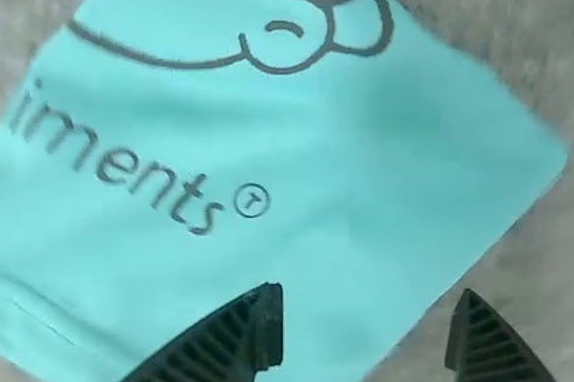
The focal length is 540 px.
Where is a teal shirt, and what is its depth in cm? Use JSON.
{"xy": [285, 128], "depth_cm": 19.3}
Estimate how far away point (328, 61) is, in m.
0.189
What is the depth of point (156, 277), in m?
0.203
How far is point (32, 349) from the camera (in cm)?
20.6
